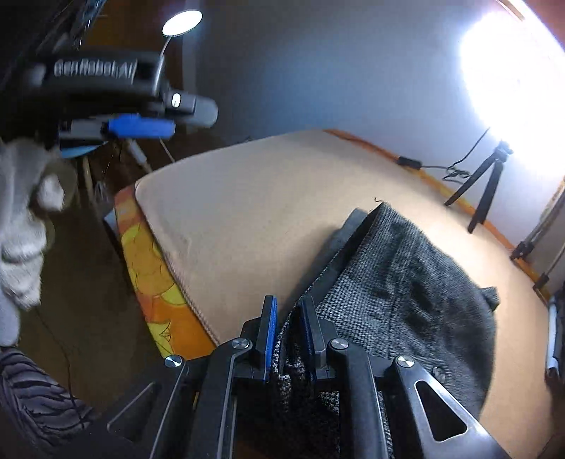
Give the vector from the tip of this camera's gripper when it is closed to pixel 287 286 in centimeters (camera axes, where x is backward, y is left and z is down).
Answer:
(-7.8, -0.3, 0.4)

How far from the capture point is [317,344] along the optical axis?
0.247 feet

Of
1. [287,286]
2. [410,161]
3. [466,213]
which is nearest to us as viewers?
[287,286]

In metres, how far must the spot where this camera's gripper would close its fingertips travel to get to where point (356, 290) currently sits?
0.057

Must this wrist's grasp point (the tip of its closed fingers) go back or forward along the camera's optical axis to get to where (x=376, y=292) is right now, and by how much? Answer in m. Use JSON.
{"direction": "forward", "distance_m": 0.025}

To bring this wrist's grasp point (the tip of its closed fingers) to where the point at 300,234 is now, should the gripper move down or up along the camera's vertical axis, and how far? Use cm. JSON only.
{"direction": "up", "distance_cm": 4.8}

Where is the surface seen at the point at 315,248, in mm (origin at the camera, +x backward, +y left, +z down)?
(-244, -35, 5)

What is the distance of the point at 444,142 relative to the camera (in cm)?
38.5

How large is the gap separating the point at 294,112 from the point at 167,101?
2.478 feet

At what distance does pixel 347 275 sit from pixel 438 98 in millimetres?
525

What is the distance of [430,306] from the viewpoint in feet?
0.487

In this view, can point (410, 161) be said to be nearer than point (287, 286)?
No

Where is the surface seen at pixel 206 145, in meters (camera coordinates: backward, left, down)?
(-1.149, 0.462, -0.593)

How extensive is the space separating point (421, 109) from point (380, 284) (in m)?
0.511

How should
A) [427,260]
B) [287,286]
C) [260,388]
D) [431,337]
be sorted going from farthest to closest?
[287,286]
[427,260]
[431,337]
[260,388]

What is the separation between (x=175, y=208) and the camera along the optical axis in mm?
276

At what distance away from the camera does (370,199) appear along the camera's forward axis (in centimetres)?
32.9

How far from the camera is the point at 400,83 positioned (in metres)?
0.383

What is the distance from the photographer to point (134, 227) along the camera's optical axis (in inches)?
9.88

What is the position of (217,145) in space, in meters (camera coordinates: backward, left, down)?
(-1.140, 0.390, -0.580)

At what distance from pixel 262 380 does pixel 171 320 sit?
0.149 m

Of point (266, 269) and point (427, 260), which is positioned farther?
point (266, 269)

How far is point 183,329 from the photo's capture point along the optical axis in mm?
169

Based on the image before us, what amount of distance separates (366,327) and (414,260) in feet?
0.255

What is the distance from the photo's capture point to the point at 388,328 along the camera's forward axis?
0.139 meters

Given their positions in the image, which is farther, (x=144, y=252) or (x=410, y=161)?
(x=410, y=161)

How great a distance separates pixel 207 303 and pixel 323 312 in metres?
0.111
